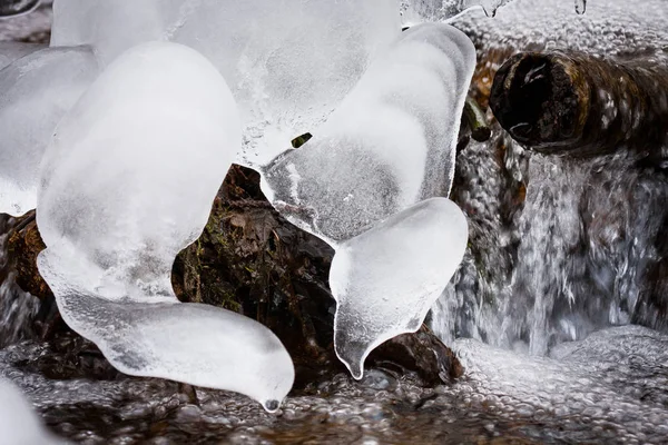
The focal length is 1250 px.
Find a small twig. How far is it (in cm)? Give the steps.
Location: (477, 120)
Opposite edges: (467, 96), (484, 140)
Size in the image = √((484 - 467)² + (140 - 96)²) = 47 px
Real size ≈ 3.7 cm
Distance from the camera = focal length × real size / size in the image = 1250 × 3.7 / 47 = 98.4 cm
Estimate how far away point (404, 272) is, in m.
0.609
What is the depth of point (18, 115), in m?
0.625
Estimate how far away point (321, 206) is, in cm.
65.7
